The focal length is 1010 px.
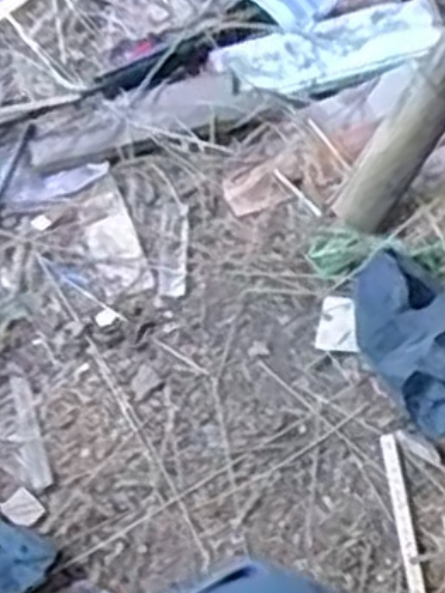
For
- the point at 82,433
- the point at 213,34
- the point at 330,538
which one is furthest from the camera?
the point at 213,34

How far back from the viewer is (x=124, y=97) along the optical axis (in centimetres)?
121.5

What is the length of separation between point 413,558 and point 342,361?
0.706 feet

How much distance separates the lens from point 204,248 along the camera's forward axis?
1083 mm

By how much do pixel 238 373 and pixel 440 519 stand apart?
248mm

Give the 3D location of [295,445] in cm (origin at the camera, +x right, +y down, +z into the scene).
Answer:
(6.8, 14.0, 93.5)

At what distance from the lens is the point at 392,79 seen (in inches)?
46.39

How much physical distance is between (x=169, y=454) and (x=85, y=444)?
0.08 meters

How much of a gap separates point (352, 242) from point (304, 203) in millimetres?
84

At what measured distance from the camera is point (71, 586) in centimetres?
89.6

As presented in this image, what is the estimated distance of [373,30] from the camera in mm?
1227

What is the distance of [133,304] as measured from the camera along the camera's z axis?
1062mm

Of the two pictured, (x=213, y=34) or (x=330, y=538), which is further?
(x=213, y=34)

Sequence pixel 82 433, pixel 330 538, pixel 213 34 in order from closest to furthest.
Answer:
pixel 330 538 → pixel 82 433 → pixel 213 34

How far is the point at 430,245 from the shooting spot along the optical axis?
39.32 inches

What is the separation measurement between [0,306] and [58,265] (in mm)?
77

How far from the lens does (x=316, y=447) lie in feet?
3.06

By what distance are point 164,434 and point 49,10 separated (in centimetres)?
62.6

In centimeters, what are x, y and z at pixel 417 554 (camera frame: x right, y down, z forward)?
(16.9, 22.4, 85.0)

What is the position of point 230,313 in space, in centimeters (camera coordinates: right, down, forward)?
(0.9, 1.8, 103.8)

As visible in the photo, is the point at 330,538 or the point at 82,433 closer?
the point at 330,538

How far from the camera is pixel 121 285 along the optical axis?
107.9cm
